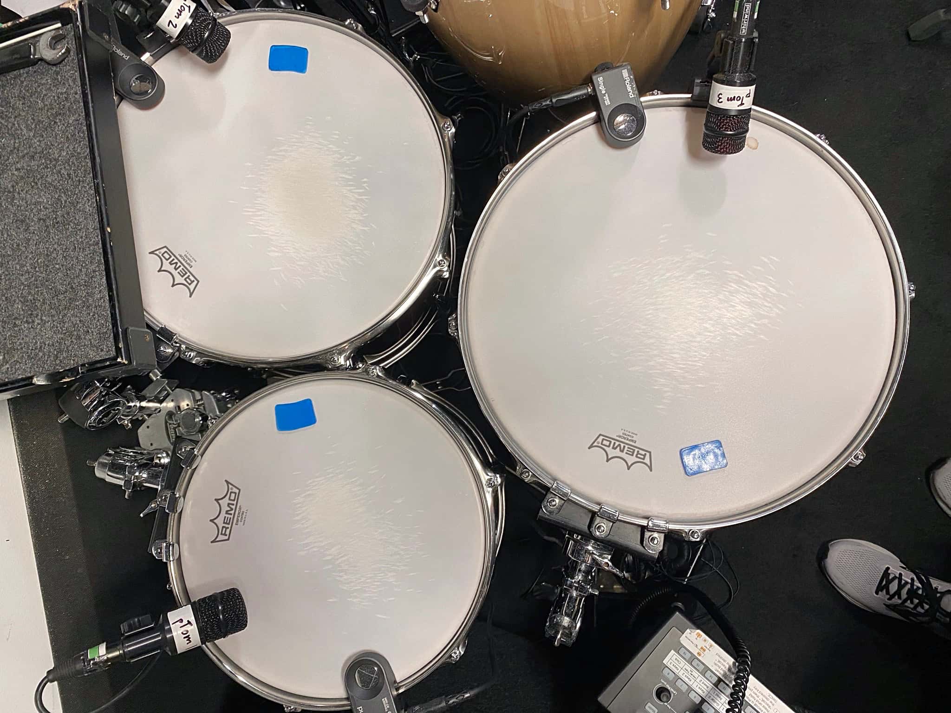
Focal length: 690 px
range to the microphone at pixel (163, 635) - 570 millimetres
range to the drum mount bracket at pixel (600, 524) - 575 millimetres
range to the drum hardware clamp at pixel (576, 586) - 670 millimetres
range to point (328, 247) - 616 millimetres
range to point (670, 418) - 571 millimetres
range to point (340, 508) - 615 millimetres
